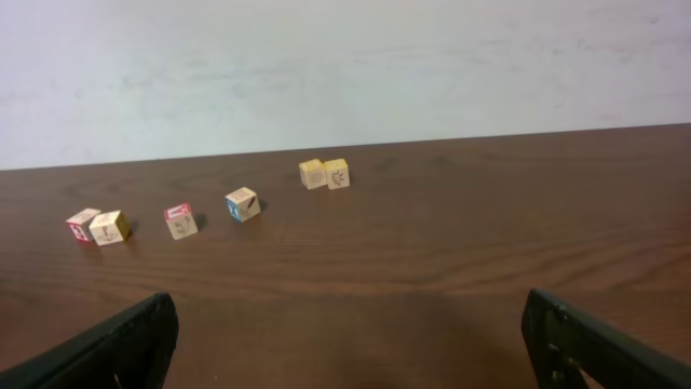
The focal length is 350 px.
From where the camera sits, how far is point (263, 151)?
629mm

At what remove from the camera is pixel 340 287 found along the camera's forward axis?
13.04 inches

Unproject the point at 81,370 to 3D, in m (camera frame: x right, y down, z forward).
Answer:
(-0.047, 0.032, 0.062)

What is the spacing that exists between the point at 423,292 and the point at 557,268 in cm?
12.8

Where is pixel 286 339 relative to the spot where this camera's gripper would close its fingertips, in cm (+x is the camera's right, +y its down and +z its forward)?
(-4.6, 8.6, 19.3)

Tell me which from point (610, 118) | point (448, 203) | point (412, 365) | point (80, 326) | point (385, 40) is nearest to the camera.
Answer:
point (412, 365)

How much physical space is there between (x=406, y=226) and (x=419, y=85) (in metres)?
0.261

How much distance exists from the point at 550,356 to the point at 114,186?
653mm

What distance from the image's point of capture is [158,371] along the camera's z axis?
86 mm

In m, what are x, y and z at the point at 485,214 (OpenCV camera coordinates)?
(0.165, 0.025, 0.403)

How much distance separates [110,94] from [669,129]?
0.915 m

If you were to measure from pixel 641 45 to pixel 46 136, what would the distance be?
1.007 m

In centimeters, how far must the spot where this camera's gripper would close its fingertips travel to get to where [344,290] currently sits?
24.0

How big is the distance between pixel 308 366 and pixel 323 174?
27.5 centimetres

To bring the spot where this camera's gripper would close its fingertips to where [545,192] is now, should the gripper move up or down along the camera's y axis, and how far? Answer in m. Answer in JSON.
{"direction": "up", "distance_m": 0.035}

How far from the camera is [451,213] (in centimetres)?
41.2

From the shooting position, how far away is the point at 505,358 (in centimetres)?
25.3

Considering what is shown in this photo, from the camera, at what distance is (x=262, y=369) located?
268 mm

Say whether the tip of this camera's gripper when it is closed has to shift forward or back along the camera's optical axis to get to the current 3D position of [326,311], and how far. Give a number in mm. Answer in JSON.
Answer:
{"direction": "forward", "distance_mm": 214}

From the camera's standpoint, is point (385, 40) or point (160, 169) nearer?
point (385, 40)

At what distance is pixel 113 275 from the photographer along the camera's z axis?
0.383m

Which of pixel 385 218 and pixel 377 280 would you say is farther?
pixel 385 218

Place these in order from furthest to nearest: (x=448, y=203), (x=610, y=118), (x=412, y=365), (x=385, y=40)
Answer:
(x=610, y=118), (x=385, y=40), (x=448, y=203), (x=412, y=365)

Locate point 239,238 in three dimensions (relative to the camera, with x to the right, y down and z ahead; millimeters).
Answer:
(-123, 54, 417)

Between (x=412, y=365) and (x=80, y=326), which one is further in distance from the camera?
(x=80, y=326)

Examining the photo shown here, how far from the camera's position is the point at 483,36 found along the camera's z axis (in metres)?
0.512

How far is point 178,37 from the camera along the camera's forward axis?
54.5 centimetres
